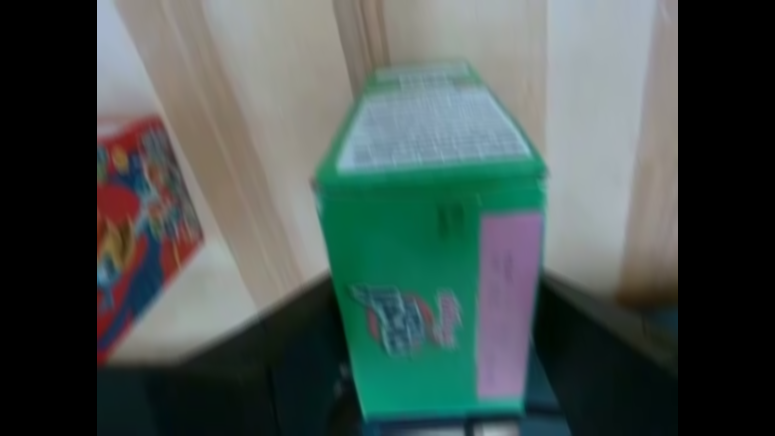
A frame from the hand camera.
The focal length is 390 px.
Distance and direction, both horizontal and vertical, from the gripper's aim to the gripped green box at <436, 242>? 0.4cm left, then 2.5cm up.
